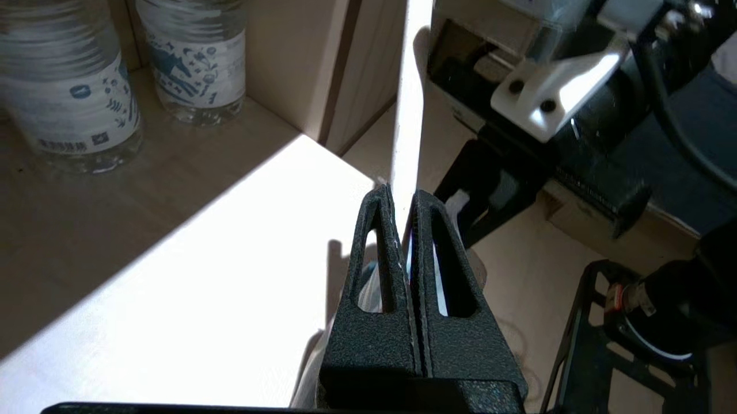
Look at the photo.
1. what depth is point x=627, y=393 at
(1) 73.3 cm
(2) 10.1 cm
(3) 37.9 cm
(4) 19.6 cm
3
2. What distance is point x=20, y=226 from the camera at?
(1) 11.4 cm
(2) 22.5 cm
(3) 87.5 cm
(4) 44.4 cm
2
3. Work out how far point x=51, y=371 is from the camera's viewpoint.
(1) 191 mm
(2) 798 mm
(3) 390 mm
1
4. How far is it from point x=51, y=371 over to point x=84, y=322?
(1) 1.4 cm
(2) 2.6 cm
2
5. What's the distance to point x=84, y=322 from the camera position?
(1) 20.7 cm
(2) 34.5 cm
1
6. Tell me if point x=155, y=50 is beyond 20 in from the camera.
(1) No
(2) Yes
1
